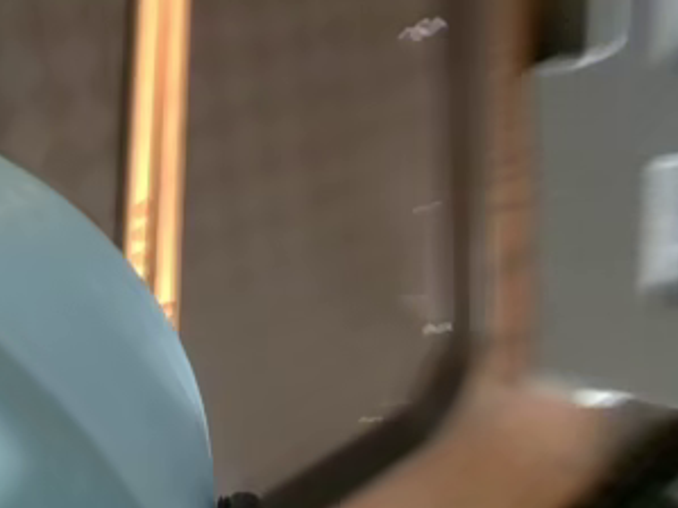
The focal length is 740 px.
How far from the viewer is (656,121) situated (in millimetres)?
312

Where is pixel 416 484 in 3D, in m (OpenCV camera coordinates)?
(0.034, 0.105, 0.347)

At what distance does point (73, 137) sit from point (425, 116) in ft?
0.48

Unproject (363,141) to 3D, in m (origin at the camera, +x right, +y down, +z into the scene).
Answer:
(0.008, -0.041, 0.274)

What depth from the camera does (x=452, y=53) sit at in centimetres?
30.0

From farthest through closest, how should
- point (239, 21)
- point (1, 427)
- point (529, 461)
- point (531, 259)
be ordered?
1. point (529, 461)
2. point (531, 259)
3. point (239, 21)
4. point (1, 427)

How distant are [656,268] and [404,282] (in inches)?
4.18

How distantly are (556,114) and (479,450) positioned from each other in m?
0.16

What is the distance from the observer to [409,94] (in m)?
0.29

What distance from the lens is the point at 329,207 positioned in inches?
10.57

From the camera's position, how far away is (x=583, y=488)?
1.546ft

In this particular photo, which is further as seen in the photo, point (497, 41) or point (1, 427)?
point (497, 41)

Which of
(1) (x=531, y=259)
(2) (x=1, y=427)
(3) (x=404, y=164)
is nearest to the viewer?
(2) (x=1, y=427)

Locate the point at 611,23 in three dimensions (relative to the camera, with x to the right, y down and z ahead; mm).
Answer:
(102, -89, 309)

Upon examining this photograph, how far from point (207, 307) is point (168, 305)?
1.7 centimetres

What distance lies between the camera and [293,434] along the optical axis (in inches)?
10.95

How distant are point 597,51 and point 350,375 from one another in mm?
162

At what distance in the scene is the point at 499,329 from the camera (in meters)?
0.37

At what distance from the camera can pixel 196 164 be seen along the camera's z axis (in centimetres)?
22.3

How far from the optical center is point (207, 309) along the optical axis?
23.7 centimetres

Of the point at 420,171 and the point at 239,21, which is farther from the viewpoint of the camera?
the point at 420,171

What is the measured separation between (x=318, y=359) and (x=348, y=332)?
0.055 feet
